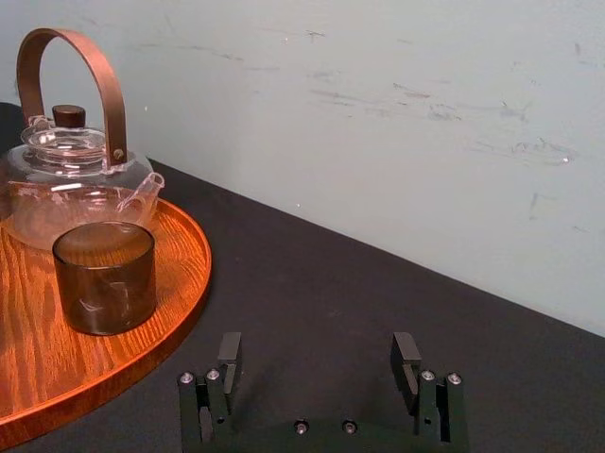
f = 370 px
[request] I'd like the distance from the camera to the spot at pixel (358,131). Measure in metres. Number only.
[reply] 0.425
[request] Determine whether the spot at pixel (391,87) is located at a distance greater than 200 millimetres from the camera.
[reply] Yes.
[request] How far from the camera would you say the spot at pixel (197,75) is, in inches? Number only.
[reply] 20.1
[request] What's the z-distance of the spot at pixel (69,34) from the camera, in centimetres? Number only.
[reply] 29.5
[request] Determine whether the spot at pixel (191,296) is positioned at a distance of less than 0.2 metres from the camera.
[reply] No.
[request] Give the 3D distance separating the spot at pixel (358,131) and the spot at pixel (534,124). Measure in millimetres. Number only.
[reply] 173
